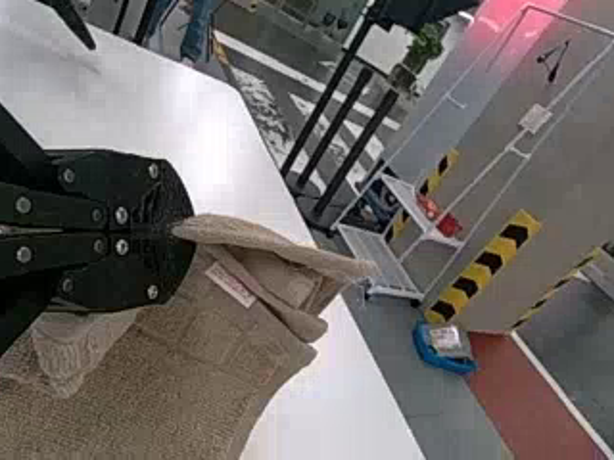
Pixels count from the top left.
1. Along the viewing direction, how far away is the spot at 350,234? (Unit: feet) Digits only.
8.2
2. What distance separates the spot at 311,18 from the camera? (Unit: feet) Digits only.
27.0
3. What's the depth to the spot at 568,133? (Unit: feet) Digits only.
6.1
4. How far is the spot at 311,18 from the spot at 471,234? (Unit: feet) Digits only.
24.4
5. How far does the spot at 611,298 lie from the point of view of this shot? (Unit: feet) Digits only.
17.5
